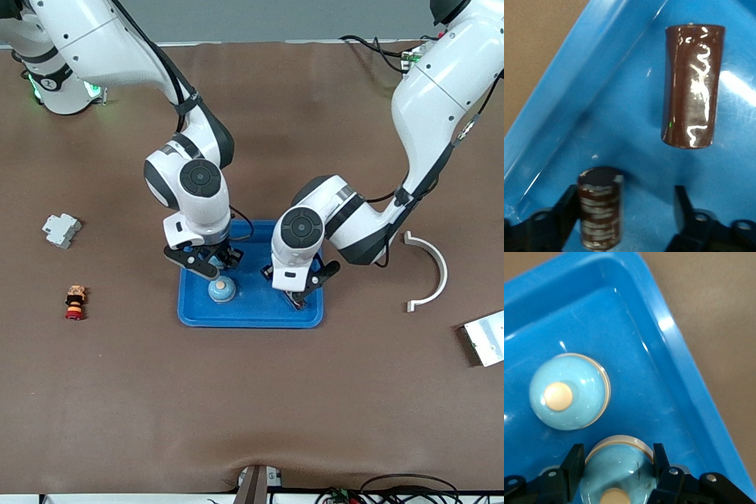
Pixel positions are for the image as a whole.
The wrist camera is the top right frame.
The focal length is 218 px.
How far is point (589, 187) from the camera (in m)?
0.131
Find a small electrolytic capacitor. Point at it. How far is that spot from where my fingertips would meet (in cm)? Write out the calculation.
Where the fingertips would meet: pixel (626, 201), depth ~ 16.4 cm
Small electrolytic capacitor: pixel (600, 207), depth ~ 13.1 cm
Ahead = object depth - fingertip depth = 13.1 - 16.4 = -3.3 cm
Right of the fingertips ~ -1.4 cm
Down from the fingertips ~ -0.9 cm
Distance = sqrt(ahead**2 + right**2 + down**2) = sqrt((-3.3)**2 + (-1.4)**2 + (-0.9)**2) = 3.7 cm
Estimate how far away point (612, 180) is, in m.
0.138
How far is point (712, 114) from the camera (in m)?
0.109
